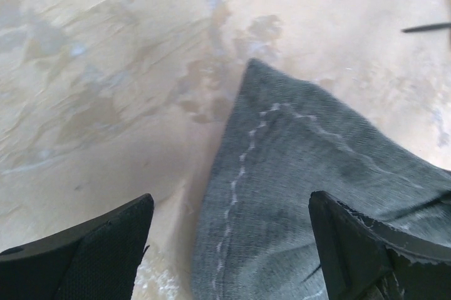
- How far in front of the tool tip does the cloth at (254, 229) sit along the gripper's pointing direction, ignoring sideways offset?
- 1.0 cm
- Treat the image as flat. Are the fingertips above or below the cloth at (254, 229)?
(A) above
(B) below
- (A)
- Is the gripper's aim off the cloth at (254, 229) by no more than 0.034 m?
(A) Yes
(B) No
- (B)
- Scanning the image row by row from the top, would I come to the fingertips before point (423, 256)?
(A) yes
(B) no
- (A)
